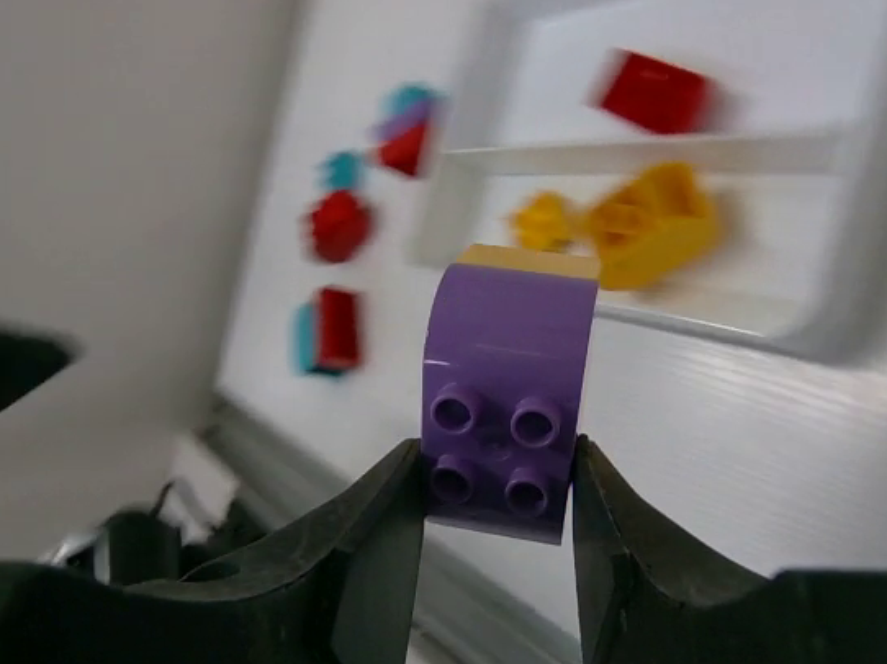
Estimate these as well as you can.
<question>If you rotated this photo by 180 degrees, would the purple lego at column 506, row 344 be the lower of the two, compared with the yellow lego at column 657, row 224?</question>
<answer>no</answer>
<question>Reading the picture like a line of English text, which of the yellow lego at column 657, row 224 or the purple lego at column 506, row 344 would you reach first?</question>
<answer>the purple lego</answer>
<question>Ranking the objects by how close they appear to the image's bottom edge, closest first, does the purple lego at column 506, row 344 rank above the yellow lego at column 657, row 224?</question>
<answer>yes</answer>
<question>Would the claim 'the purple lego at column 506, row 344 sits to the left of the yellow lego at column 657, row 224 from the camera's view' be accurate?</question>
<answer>yes</answer>
